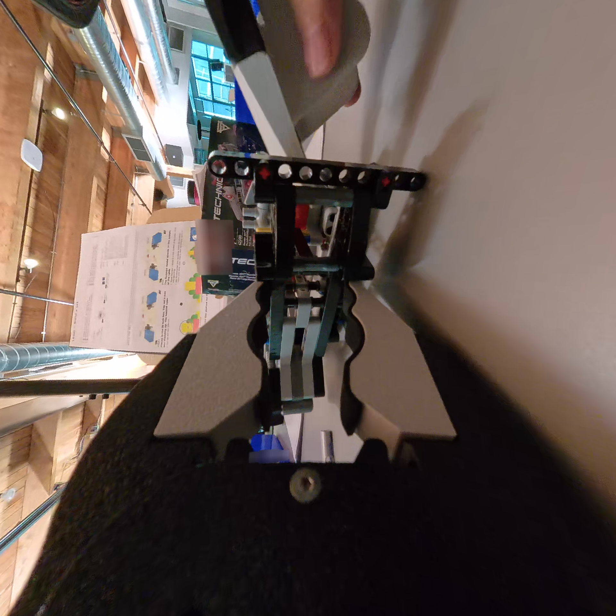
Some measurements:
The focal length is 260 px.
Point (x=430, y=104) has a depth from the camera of 11cm.
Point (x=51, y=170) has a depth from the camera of 362cm.
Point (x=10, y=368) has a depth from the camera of 220cm.
